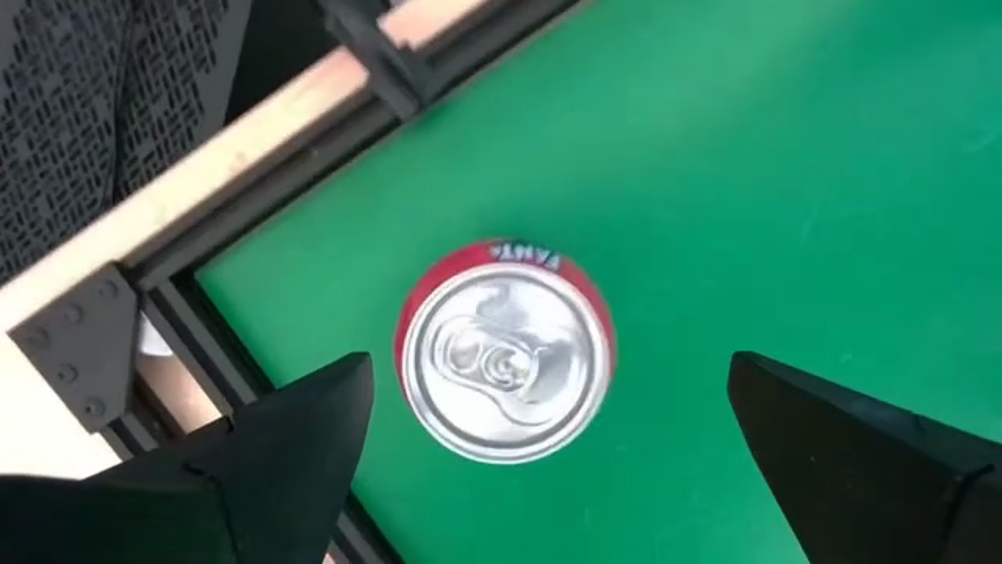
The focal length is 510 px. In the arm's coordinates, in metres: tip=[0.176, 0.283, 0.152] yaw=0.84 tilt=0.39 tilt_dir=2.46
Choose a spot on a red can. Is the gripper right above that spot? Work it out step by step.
Red can: pixel (506, 353)
Going straight down, the gripper lands at: (547, 365)
Gap right in the picture ≈ -0.011 m
Gap up in the picture ≈ 0.003 m
Picture right, in the arm's axes = (cos(yaw), sin(yaw)) = (cos(0.84), sin(0.84)) = (0.667, 0.745)
Picture up, in the arm's axes = (-sin(yaw), cos(yaw)) = (-0.745, 0.667)
Move = gap right · picture right + gap up · picture up = -0.011 · (0.667, 0.745) + 0.003 · (-0.745, 0.667) = (-0.010, -0.006) m
Target = tip + move = (0.176, 0.283) + (-0.010, -0.006) = (0.166, 0.277) m
Distance to move = √((-0.010)² + (-0.006)²) = 0.012 m
Lined up (within 0.02 m)? 0.012 < 0.02, so yes
